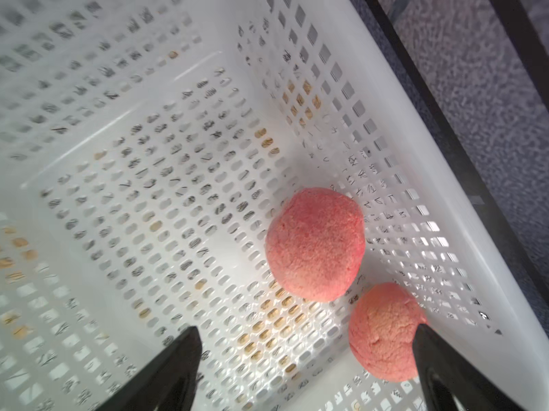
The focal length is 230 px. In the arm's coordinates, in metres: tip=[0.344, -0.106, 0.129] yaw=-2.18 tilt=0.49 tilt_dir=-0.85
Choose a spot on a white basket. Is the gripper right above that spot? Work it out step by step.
White basket: pixel (92, 73)
Where the gripper would land: (295, 291)
Offset right in the image ≈ -0.140 m
Offset up in the image ≈ 0.135 m
Image right, in the arm's axes = (cos(yaw), sin(yaw)) = (cos(-2.18), sin(-2.18)) = (-0.572, -0.820)
Image up, in the arm's axes = (-sin(yaw), cos(yaw)) = (0.820, -0.572)
Move = offset right × image right + offset up × image up = -0.140 × (-0.572, -0.820) + 0.135 × (0.820, -0.572) = (0.191, 0.038) m
New position = tip + move = (0.344, -0.106) + (0.191, 0.038) = (0.535, -0.068) m
Distance to move = √(0.191² + 0.038²) = 0.195 m
Lined up (within 0.02 m)? 0.195 ≥ 0.02, so no
